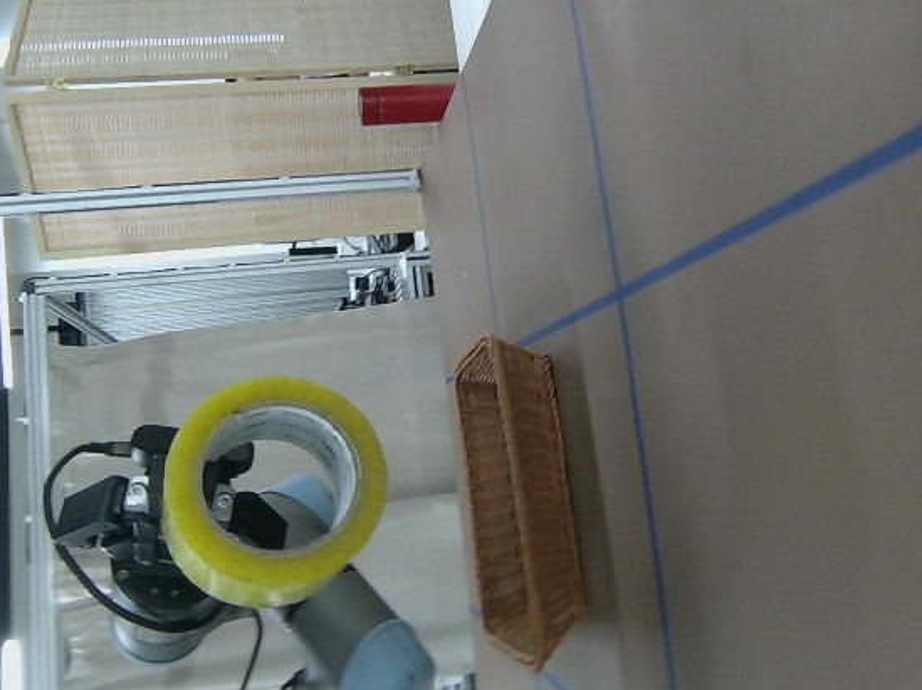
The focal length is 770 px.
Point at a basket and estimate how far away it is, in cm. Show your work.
Pixel: (504, 388)
Opposite edges: (500, 341), (541, 667)
Size in pixels = √((541 - 500)² + (667 - 341)²) = 329 px
True size ≈ 32.2 cm
Depth = focal length · true size / size in pixels = 770 · 32.2 / 329 = 75.4 cm
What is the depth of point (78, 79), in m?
1.76
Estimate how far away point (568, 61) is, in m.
0.70
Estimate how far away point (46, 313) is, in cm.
198.1
